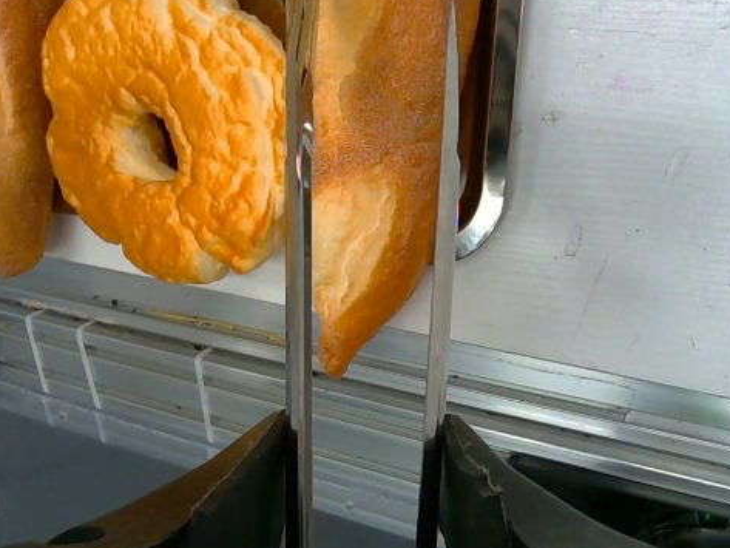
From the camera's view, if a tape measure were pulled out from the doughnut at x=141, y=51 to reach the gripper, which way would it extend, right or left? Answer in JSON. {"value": "right"}
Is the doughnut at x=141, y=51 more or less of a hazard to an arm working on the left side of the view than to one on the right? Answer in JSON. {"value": "more"}
